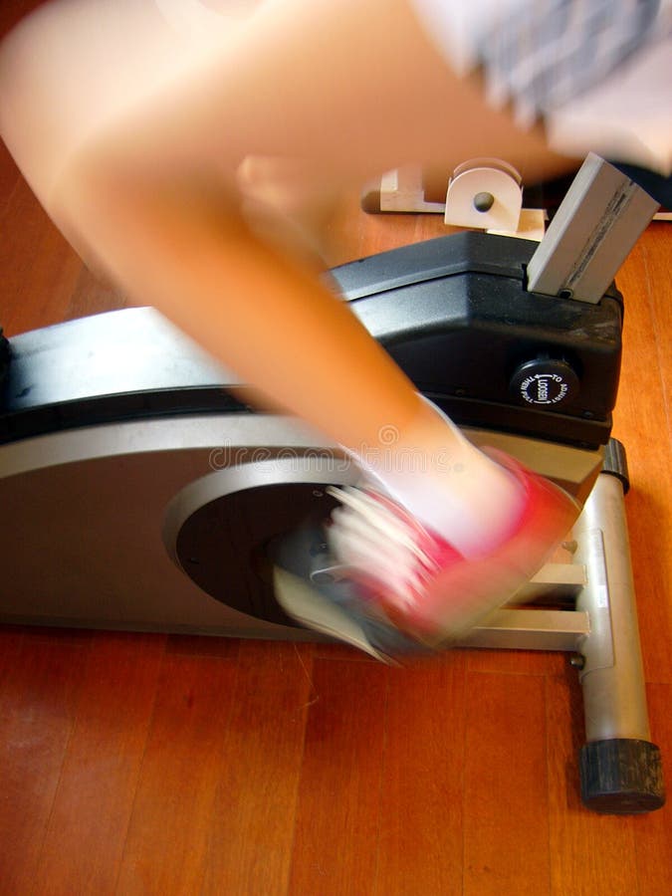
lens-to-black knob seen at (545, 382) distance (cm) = 104.2
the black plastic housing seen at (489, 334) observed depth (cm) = 103.5
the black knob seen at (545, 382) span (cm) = 5.5
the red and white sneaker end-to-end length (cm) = 24.8
